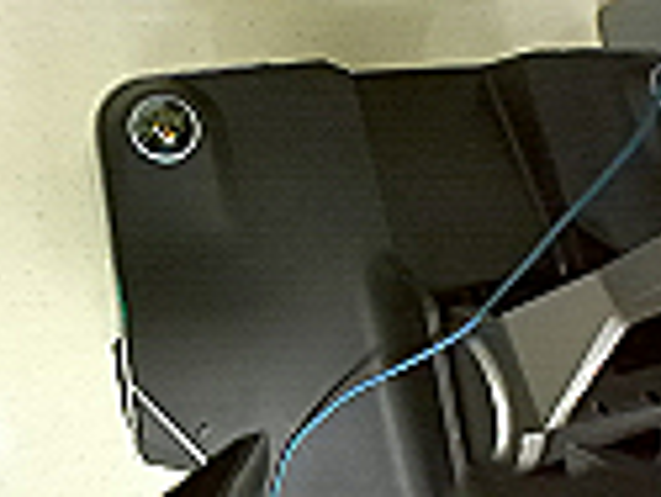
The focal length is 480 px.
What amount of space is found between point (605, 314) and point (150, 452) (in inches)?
13.50

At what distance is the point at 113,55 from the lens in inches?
25.94

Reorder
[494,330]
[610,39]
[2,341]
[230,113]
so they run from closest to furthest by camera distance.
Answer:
[494,330] → [230,113] → [2,341] → [610,39]

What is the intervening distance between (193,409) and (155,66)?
20.06 inches

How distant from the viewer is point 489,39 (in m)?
0.826

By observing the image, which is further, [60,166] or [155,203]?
[60,166]

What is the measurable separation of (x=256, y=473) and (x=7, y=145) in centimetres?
66.4

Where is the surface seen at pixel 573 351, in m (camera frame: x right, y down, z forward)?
(0.147, 0.062, 0.289)

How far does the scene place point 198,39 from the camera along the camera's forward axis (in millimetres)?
691

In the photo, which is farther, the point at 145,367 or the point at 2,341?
the point at 2,341

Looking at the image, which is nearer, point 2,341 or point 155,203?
point 155,203

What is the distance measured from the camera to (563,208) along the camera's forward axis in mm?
471

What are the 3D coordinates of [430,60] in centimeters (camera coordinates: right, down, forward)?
(16.6, -31.1, 79.3)

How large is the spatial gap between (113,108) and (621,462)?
0.399 metres

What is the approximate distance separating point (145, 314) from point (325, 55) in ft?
1.744

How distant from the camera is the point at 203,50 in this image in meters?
0.692

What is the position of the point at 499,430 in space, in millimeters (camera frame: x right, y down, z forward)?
(112, 121, 317)

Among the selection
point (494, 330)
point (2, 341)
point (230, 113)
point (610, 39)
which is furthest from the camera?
point (610, 39)

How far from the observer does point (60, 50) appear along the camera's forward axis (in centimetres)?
64.3

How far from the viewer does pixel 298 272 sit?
0.390m

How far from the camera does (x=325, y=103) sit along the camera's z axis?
425 mm

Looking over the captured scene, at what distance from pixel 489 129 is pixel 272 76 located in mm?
239

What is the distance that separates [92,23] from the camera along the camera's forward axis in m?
0.656
